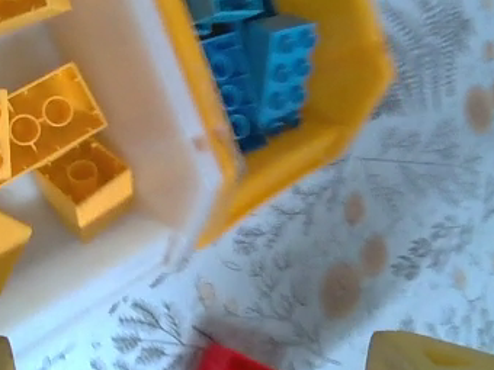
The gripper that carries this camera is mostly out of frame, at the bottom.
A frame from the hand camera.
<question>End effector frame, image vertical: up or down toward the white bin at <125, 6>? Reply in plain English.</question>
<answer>Shift up, then it points at the white bin at <125, 6>.</answer>
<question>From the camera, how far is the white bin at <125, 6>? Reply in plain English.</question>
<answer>20.8 cm or so.</answer>
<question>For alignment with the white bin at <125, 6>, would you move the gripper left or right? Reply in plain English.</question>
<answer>Easy: left.</answer>
